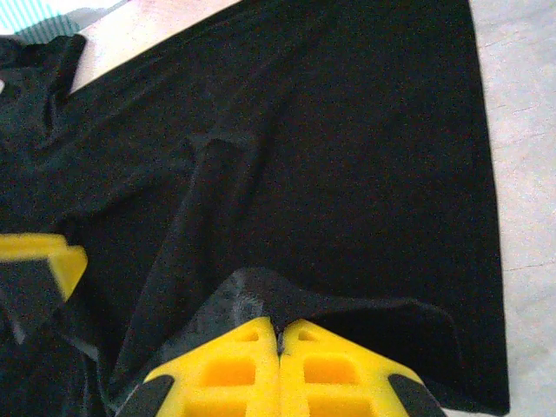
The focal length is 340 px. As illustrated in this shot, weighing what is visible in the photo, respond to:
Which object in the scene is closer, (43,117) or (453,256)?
(453,256)

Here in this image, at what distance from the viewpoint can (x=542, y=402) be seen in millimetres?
183

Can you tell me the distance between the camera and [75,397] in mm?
333

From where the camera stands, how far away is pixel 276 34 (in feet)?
0.98

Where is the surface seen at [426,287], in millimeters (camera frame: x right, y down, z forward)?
(96, 49, 214)

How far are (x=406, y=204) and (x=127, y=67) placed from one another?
0.35 meters

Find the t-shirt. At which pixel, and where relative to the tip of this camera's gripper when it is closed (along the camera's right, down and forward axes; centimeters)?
(330, 155), offset (4.1, -7.6, 16.5)

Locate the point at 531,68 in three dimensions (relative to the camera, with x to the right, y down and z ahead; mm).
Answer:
(159, -88, 210)

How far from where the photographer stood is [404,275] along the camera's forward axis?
0.726 ft

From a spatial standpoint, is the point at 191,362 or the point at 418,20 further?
the point at 418,20

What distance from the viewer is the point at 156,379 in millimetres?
62

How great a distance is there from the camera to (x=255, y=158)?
286mm

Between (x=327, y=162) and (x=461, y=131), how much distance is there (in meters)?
0.09

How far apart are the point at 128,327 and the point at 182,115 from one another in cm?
20.7

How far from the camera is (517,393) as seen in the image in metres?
0.19

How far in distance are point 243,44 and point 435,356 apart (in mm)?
292

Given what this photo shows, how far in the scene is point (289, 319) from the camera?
0.288ft

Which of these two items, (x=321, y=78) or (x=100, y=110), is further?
(x=100, y=110)
